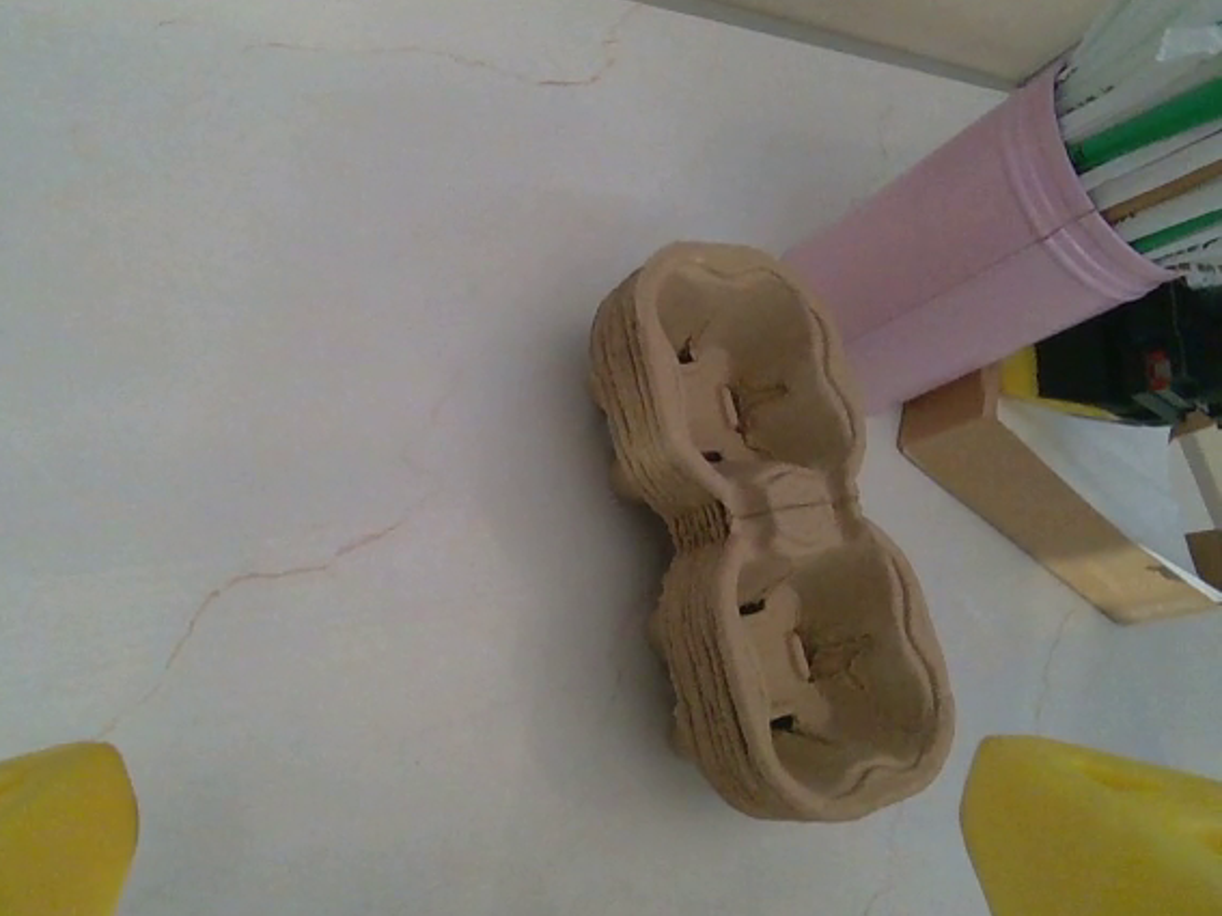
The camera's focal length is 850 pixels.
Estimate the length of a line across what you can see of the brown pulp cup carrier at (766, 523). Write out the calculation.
True span ≈ 21.0 cm
Edge pixels: (697, 243), (839, 819)
Apparent span = √((839 - 697)² + (819 - 243)²) = 593 px
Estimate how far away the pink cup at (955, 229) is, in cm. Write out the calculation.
True span ≈ 9.7 cm
Edge pixels: (918, 163), (1022, 347)
Apparent span = √((1022 - 918)² + (347 - 163)²) = 211 px
Depth = focal length · true span / apparent span = 850 · 9.7 / 211 = 39.1 cm
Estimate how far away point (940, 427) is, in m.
0.447
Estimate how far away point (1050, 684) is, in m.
0.471
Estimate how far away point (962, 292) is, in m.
0.371
